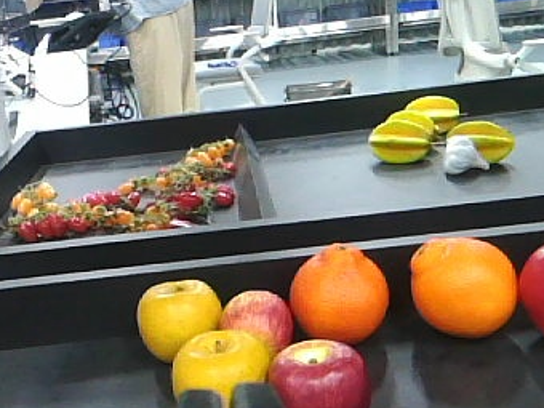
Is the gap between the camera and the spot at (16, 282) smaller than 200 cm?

Yes

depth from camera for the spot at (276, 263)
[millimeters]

809 mm

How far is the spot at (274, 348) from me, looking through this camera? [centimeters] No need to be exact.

70 cm

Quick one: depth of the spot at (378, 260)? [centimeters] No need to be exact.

82 cm

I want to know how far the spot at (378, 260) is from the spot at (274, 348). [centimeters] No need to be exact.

17 cm

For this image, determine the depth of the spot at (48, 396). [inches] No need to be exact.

28 in

